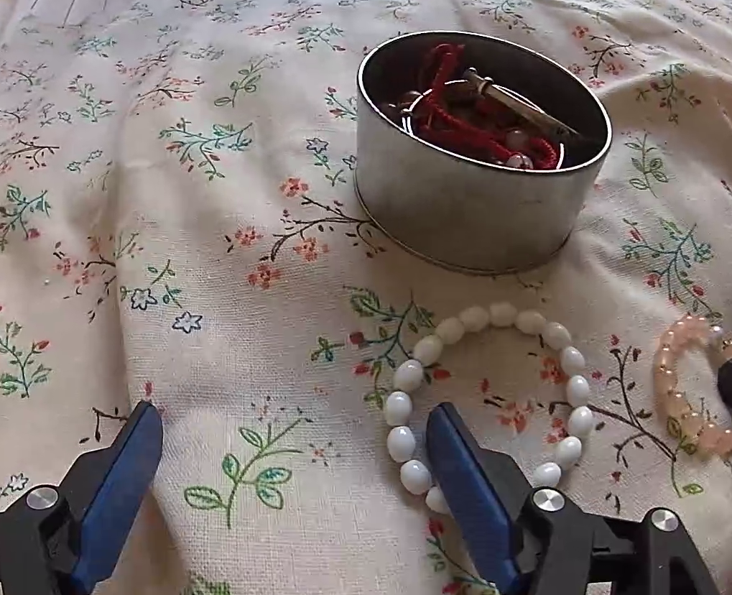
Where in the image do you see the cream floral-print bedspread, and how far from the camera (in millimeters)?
(80, 231), 195 millimeters

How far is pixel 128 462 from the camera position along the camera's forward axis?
0.086 m

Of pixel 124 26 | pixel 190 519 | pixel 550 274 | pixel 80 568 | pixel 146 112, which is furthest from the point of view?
pixel 124 26

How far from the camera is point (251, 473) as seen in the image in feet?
0.334

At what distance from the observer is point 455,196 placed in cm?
13.5

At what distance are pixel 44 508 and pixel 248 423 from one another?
6.3 centimetres

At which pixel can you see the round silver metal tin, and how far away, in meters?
(475, 202), 0.134 meters

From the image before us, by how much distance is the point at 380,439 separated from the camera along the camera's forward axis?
123 mm

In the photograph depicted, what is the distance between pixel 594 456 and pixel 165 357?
13.4cm

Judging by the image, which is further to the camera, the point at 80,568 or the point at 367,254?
the point at 367,254

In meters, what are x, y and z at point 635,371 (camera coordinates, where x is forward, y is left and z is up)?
(0.127, -0.091, -0.024)

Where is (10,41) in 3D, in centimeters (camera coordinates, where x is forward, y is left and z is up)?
(32.1, 39.3, 30.4)

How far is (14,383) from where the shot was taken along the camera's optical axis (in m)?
0.140

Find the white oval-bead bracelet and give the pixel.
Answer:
[493,396]

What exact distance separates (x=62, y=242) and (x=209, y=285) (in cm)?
10.8

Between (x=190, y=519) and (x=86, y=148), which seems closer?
(x=190, y=519)

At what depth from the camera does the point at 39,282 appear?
0.571 feet

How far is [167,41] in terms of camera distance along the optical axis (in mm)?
294

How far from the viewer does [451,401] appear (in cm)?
12.9

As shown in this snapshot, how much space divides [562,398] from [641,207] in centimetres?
10.1
